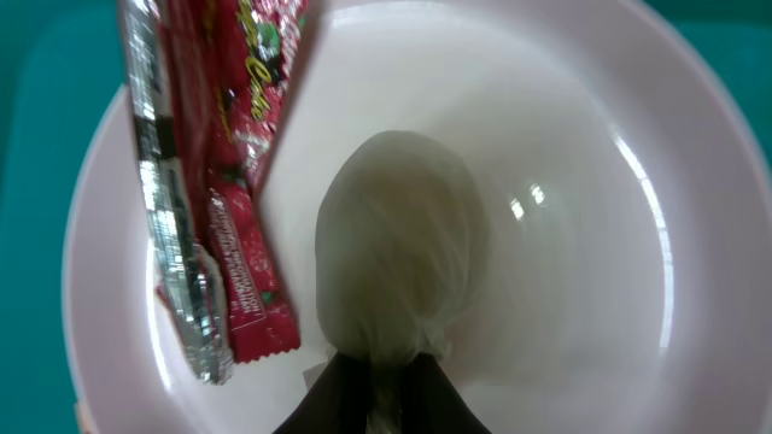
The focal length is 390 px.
- distance, fingertips to the plate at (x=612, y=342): 0.060m
- Wrist camera up/down from the gripper's centerline toward the teal tray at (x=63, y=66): Up
- fingertip plane to the teal tray: 0.083m
- end effector lateral offset to the teal tray: 0.121m to the left
